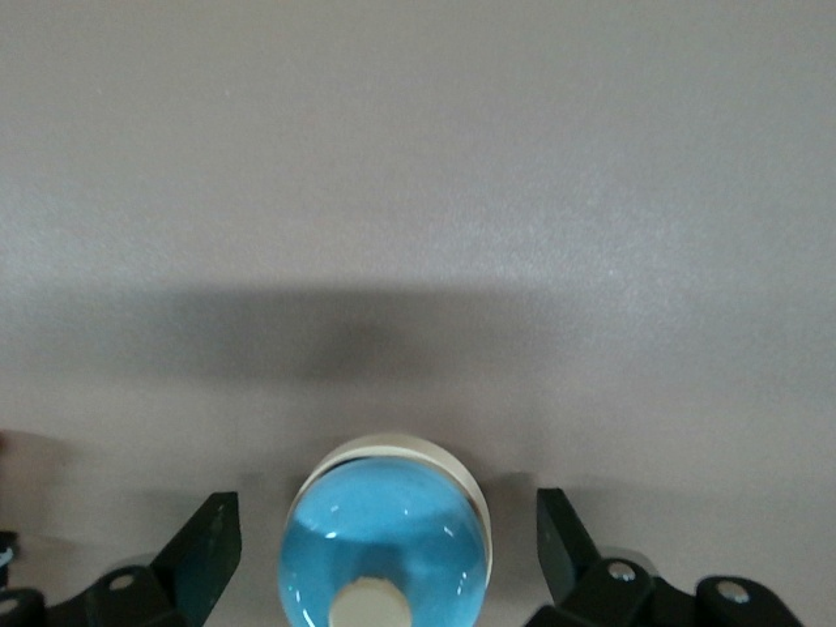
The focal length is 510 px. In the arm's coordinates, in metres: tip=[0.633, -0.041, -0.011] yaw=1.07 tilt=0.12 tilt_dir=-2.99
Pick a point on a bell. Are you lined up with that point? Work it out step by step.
Bell: pixel (385, 549)
Going straight down, the gripper lands at: (387, 499)
Gap right in the picture ≈ 0.005 m
Gap up in the picture ≈ 0.002 m
Picture right, in the arm's axes = (cos(yaw), sin(yaw)) = (cos(1.07), sin(1.07)) = (0.480, 0.877)
Picture up, in the arm's axes = (-sin(yaw), cos(yaw)) = (-0.877, 0.480)
Move = gap right · picture right + gap up · picture up = 0.005 · (0.480, 0.877) + 0.002 · (-0.877, 0.480) = (0.001, 0.005) m
Goal = tip + move = (0.633, -0.041) + (0.001, 0.005) = (0.634, -0.036) m
Distance to move = √(0.001² + 0.005²) = 0.005 m
Lined up (within 0.02 m)? 0.005 < 0.02, so yes
